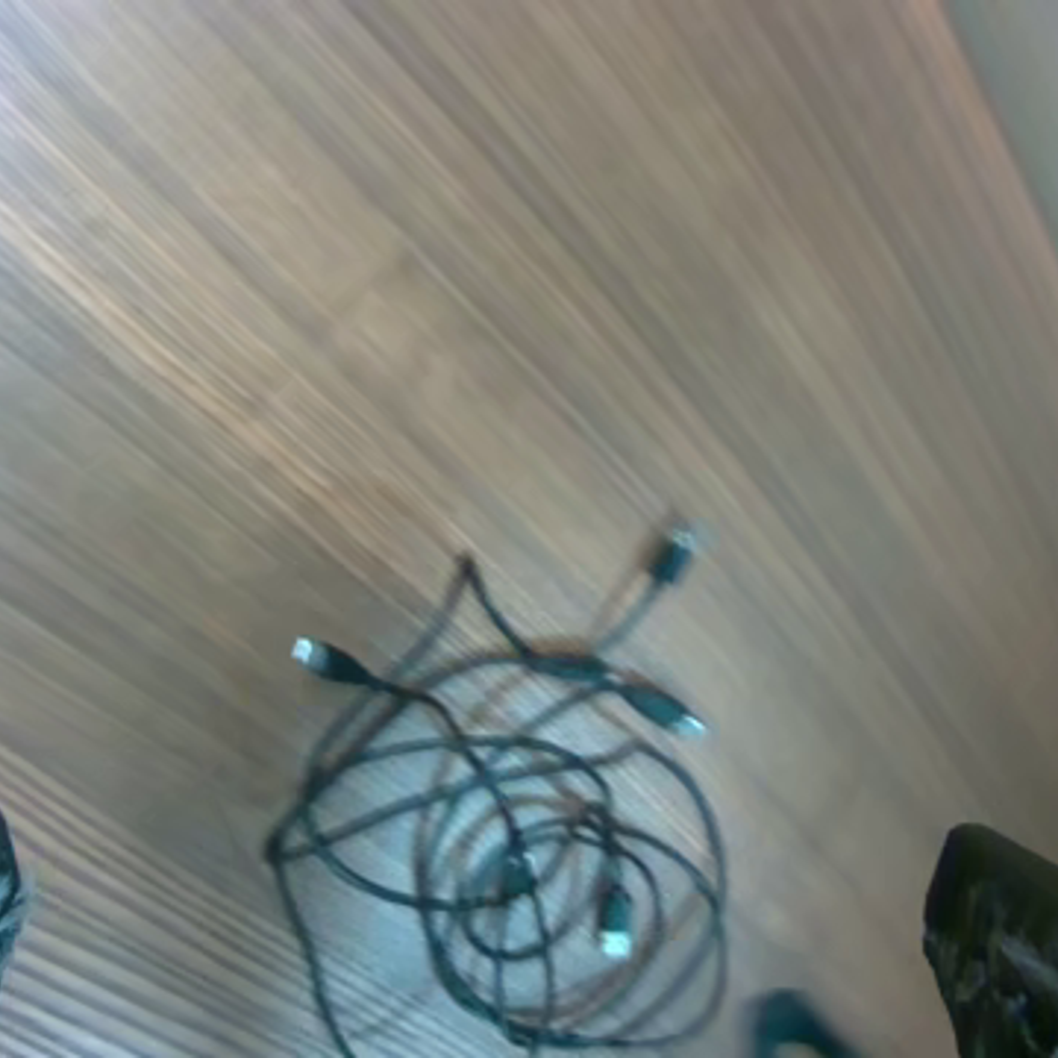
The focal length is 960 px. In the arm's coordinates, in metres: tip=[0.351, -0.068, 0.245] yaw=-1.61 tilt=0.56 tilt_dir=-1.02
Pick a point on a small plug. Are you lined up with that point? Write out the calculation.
Small plug: at (324, 659)
Going straight down, the gripper lands at: (128, 525)
Error right in the picture ≈ 0.069 m
Error up in the picture ≈ -0.055 m
Picture right, in the arm's axes = (cos(yaw), sin(yaw)) = (cos(-1.61), sin(-1.61)) = (-0.039, -0.999)
Picture up, in the arm's axes = (-sin(yaw), cos(yaw)) = (0.999, -0.039)
Move = error right × picture right + error up × picture up = 0.069 × (-0.039, -0.999) + (-0.055) × (0.999, -0.039) = (-0.058, -0.067) m
Goal = tip + move = (0.351, -0.068) + (-0.058, -0.067) = (0.293, -0.135) m
Distance to move = √((-0.058)² + (-0.067)²) = 0.089 m
Lined up (within 0.02 m)? 0.089 ≥ 0.02, so no
